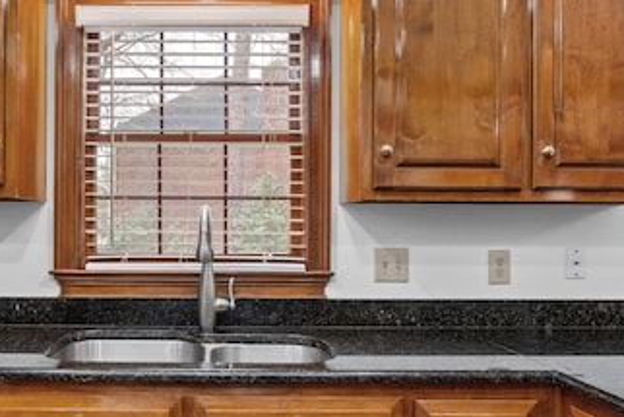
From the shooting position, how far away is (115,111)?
2.59m

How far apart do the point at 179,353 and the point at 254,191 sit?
64 cm

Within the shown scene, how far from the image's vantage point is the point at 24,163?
224 cm

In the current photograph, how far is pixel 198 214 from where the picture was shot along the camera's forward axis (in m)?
2.65

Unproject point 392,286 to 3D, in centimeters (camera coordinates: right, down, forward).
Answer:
(26, 26, 259)

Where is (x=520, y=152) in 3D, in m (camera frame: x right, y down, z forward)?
(0.59, -0.16, 2.28)

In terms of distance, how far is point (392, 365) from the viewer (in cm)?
196

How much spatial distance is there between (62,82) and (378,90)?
3.52 feet

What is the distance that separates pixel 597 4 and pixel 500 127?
1.46 ft

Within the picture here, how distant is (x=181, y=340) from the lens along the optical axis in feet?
7.88

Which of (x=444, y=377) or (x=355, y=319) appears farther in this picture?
(x=355, y=319)

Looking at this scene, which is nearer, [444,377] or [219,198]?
[444,377]

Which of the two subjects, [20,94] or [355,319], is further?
[355,319]

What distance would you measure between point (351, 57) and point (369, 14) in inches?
9.1

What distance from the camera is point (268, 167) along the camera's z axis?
105 inches

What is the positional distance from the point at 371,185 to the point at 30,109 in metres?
1.07

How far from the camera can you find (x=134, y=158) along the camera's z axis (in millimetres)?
2619

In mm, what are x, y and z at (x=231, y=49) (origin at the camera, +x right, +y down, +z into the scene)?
(-281, -549, 2638)

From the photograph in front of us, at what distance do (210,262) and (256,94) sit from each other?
0.66m

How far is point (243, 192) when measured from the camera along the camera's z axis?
2.66 metres

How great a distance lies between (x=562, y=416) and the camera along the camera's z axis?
1.95m
